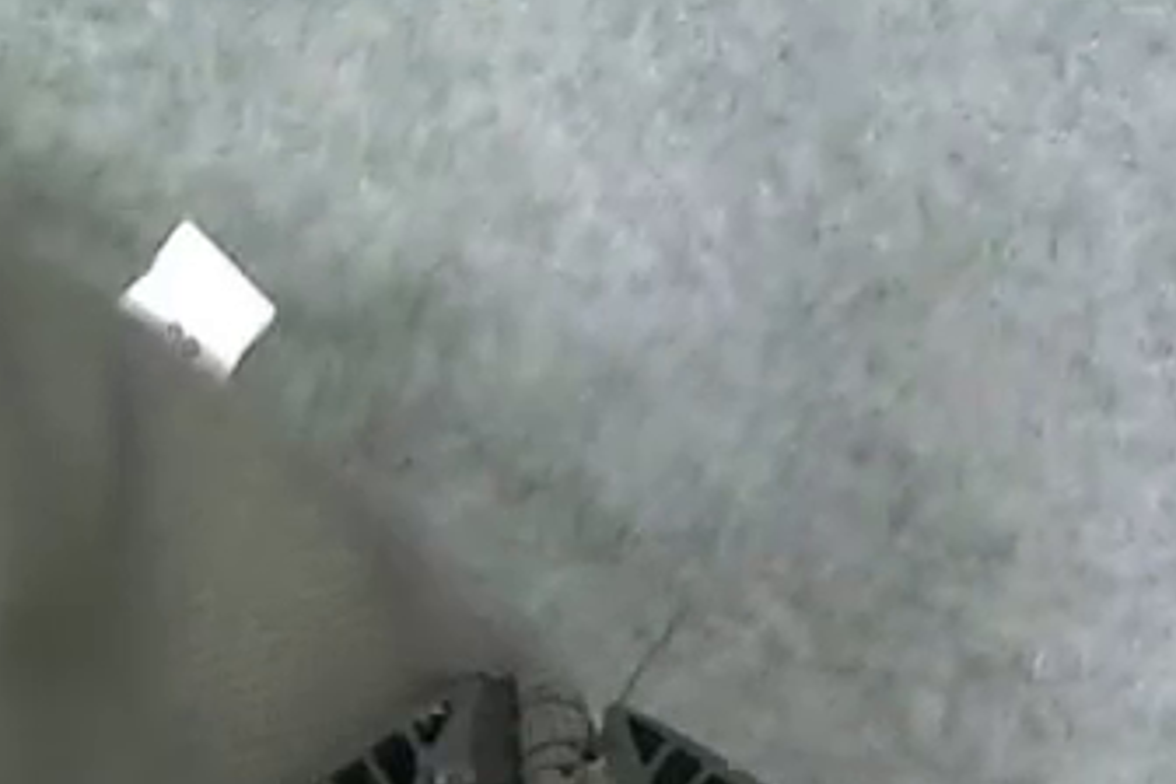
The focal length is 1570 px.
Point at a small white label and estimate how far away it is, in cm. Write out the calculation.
Pixel: (201, 295)
Opposite edges: (151, 260), (256, 342)
Size in the image = sqrt((256 - 151)**2 + (342 - 260)**2) = 133 px
Actual size ~ 1.9 cm
Depth = focal length * actual size / size in the image = 1570 * 1.9 / 133 = 22.4 cm
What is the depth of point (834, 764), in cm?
25.6
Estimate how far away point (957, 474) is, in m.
0.276
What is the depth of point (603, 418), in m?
0.252
